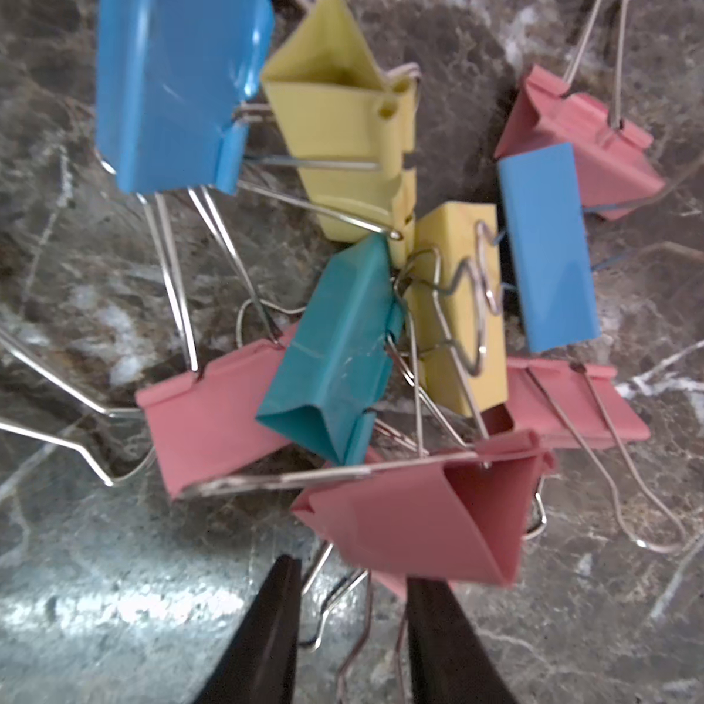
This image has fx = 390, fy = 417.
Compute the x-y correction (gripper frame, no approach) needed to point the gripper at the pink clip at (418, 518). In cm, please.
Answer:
1.1 right; 3.6 up
